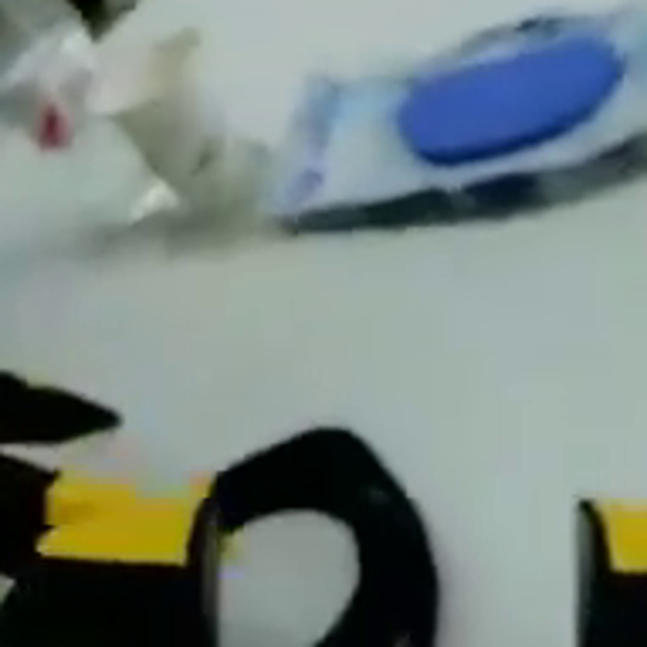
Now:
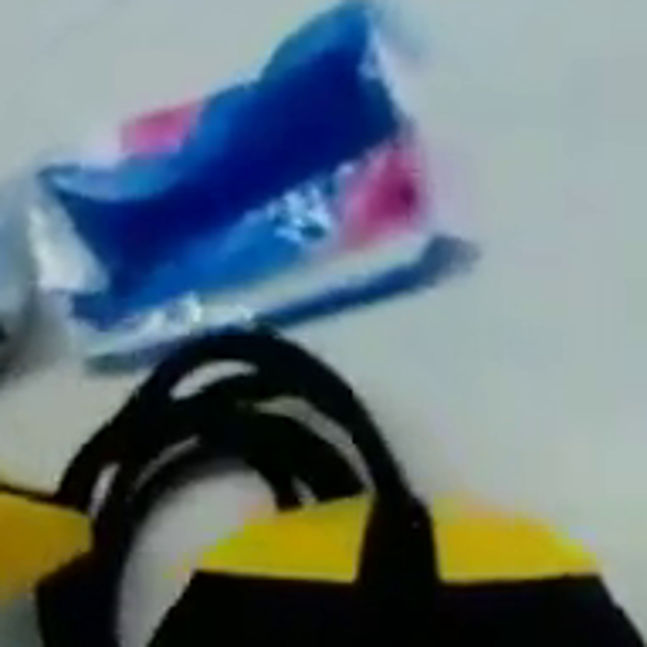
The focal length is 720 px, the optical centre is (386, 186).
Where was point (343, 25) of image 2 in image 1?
out of view
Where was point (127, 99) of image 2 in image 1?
out of view
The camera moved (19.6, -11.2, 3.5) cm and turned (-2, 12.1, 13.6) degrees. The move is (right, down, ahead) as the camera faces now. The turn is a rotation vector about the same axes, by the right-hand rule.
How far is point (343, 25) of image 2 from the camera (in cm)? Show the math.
Match in image 1: out of view, so can't triangulate
Estimated depth ~ 18.5 cm
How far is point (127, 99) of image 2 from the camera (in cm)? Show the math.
Match in image 1: out of view, so can't triangulate
Estimated depth ~ 32.1 cm
